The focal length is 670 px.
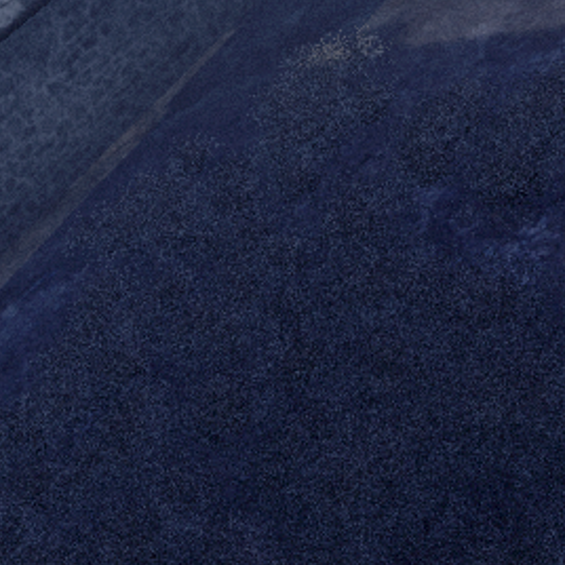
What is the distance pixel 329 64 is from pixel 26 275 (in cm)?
597

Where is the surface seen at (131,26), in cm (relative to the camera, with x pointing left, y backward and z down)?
(304, -1338, -506)

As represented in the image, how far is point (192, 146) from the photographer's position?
10.8 m

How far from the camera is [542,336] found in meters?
5.15

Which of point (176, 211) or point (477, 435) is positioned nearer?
point (477, 435)

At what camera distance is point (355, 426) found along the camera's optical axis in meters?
5.43

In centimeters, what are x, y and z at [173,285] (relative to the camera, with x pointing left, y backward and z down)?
(134, -811, 5)

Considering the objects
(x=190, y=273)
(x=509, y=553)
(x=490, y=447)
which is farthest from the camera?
(x=190, y=273)

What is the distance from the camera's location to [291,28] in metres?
13.2

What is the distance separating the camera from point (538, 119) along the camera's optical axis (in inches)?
280

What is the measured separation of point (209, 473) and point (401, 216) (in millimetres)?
3528

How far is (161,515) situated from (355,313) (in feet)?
8.32

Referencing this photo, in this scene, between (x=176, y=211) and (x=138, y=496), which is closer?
(x=138, y=496)

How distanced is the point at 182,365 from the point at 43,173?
6.75m

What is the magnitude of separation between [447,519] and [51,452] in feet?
13.8

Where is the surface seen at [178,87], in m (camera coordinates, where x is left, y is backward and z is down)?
(2.20, -13.96, -4.01)

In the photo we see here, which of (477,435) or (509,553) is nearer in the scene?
(509,553)

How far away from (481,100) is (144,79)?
790cm

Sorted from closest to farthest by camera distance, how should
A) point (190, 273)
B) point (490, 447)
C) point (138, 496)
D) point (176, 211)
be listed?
point (490, 447)
point (138, 496)
point (190, 273)
point (176, 211)

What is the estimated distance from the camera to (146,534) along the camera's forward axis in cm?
556

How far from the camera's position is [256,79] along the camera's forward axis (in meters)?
12.3

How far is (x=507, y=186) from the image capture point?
264 inches

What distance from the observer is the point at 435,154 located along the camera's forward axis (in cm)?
760
